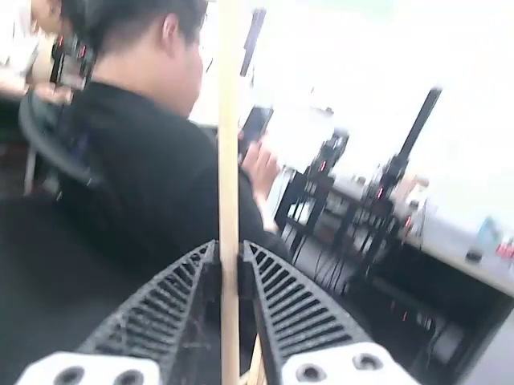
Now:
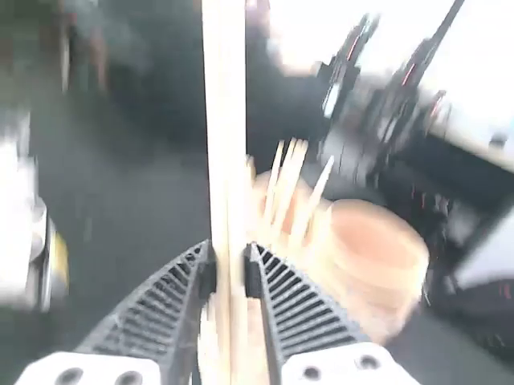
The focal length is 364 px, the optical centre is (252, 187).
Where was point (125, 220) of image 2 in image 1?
out of view
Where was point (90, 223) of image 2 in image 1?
out of view
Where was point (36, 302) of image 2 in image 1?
out of view
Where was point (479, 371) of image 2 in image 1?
out of view
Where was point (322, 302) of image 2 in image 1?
on the gripper
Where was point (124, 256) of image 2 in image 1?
out of view
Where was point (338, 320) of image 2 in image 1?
on the gripper
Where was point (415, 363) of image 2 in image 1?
out of view
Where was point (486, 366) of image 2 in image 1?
out of view
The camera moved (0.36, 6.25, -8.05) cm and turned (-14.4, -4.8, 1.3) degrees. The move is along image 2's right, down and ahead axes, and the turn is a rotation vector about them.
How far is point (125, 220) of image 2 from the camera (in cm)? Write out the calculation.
In image 1: out of view, so can't triangulate
Depth ~ 42.4 cm
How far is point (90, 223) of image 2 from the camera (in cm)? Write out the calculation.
In image 1: out of view, so can't triangulate
Depth ~ 40.8 cm
